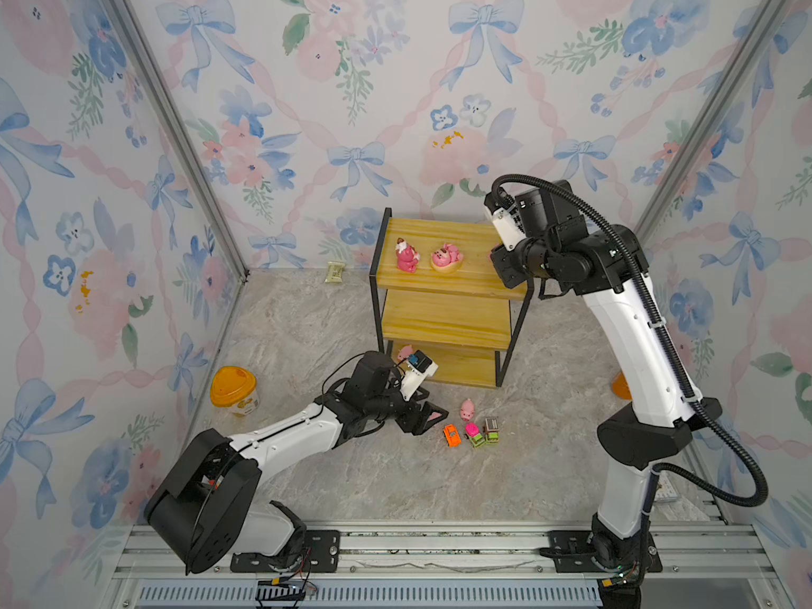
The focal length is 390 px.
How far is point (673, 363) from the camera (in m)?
0.458
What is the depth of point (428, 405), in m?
0.741
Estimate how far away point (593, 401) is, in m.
0.958
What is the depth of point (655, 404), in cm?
46.2
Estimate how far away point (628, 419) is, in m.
0.521
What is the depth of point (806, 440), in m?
0.678
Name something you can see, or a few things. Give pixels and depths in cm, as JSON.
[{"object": "pink figure toy", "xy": [408, 258], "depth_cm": 71.7}, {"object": "green pink toy truck", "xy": [471, 430], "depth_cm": 88.0}, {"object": "orange lidded plastic jar", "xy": [233, 388], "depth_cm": 85.3}, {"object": "orange toy car", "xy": [452, 437], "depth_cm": 87.9}]
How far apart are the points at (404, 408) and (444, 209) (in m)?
0.586
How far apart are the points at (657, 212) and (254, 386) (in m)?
1.104
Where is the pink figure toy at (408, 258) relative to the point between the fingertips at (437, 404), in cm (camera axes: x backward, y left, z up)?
11.2, 6.1, 29.1
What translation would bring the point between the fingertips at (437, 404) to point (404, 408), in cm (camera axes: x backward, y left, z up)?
8.2, 6.8, 1.1
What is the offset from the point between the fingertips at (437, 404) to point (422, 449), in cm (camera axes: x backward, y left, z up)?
-5.6, 2.9, -11.4
